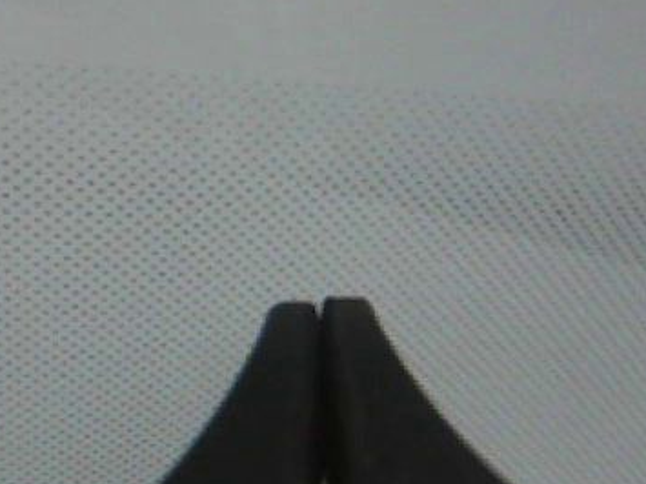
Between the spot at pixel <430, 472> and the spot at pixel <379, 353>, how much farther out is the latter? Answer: about 0.9 inches
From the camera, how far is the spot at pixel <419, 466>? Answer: about 3.2 inches
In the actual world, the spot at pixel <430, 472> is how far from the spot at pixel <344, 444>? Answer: about 0.4 inches
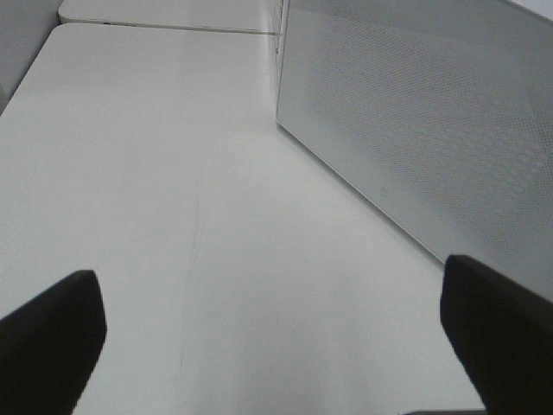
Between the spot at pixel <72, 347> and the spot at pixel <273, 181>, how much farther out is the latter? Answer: about 15.4 inches
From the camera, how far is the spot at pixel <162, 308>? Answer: about 15.1 inches
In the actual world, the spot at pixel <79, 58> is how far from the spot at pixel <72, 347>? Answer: about 24.5 inches
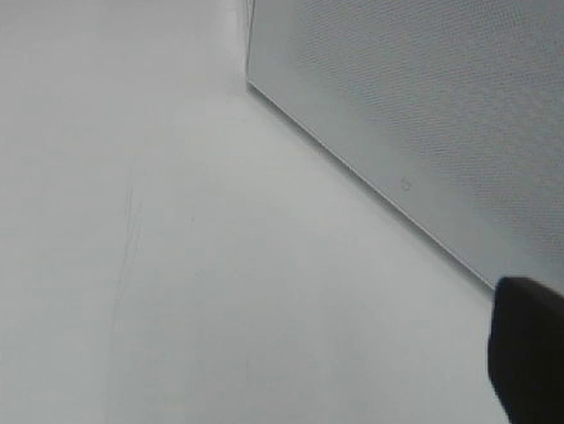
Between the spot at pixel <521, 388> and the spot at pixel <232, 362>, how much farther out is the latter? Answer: about 10.9 inches
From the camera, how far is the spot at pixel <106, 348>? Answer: about 15.2 inches
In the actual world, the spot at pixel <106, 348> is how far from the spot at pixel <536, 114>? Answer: about 11.1 inches
